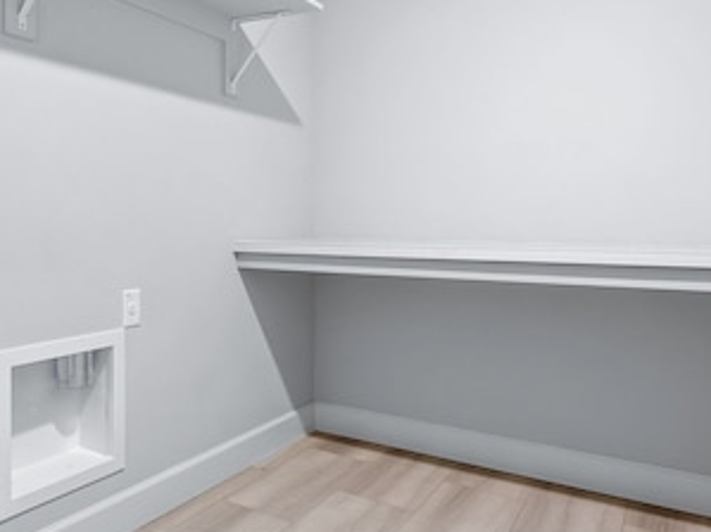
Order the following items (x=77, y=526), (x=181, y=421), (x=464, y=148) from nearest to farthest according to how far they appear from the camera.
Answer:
1. (x=77, y=526)
2. (x=181, y=421)
3. (x=464, y=148)

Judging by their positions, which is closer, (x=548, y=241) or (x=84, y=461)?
(x=84, y=461)

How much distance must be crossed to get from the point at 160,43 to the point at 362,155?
1021 millimetres

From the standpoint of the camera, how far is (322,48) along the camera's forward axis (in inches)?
106

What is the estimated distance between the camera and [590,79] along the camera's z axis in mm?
2235

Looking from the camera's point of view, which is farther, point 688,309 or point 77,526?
point 688,309

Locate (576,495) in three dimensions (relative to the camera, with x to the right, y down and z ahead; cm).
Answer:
(73, 77, 224)

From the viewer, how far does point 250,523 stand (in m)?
1.90

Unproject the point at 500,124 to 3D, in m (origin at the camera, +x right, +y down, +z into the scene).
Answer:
(0.52, -0.53, 2.38)

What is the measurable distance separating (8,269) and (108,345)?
1.26 ft

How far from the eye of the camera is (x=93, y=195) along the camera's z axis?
5.43 ft

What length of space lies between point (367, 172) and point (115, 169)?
1.17 meters

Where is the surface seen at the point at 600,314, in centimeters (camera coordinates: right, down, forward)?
(82, 16, 227)

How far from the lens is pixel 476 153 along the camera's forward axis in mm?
2425

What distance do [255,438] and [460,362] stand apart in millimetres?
837

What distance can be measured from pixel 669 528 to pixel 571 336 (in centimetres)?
64

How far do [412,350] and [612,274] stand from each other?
1015 mm

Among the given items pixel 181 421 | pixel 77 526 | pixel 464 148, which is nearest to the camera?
pixel 77 526

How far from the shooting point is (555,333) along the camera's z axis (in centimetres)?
233

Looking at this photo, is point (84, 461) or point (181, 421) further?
point (181, 421)

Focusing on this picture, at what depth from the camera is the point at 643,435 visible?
87.6 inches

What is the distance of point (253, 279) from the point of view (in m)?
2.35

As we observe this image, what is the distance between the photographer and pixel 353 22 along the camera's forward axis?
2634mm
